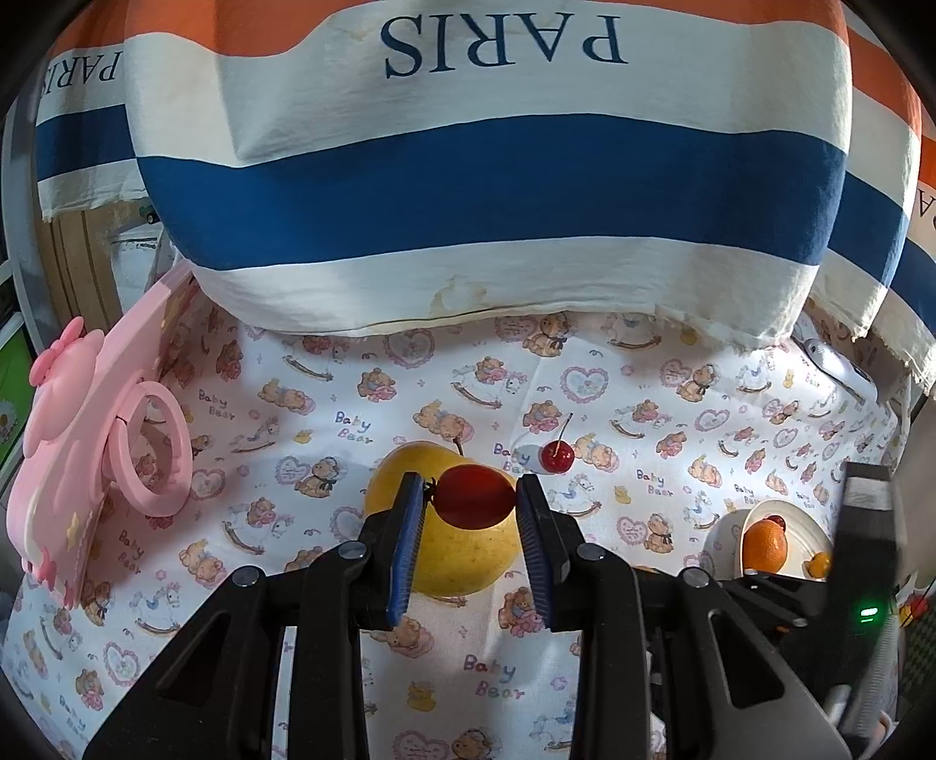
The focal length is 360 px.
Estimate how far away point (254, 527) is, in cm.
19.8
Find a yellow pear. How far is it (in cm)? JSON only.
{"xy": [456, 563], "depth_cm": 14.3}
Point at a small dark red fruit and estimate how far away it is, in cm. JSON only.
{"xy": [472, 497], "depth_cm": 11.5}
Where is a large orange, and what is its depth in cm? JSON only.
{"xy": [755, 545], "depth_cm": 19.6}
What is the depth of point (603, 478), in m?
0.278
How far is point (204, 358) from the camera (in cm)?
25.5
